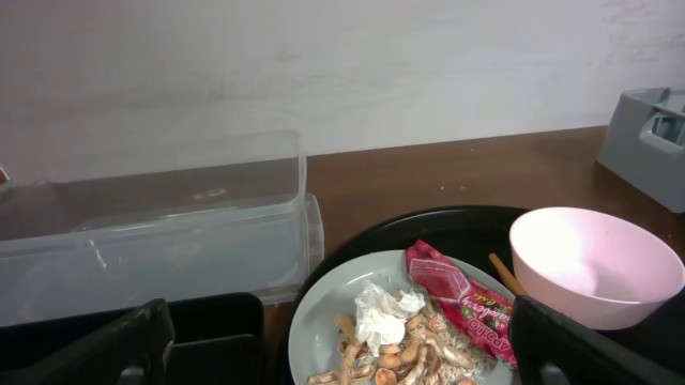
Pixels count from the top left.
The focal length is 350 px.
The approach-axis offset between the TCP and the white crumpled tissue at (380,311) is 5.1 in.
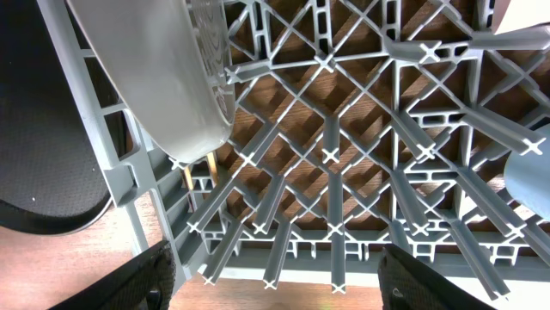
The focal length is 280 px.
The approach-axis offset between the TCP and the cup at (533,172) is 3.8 in.
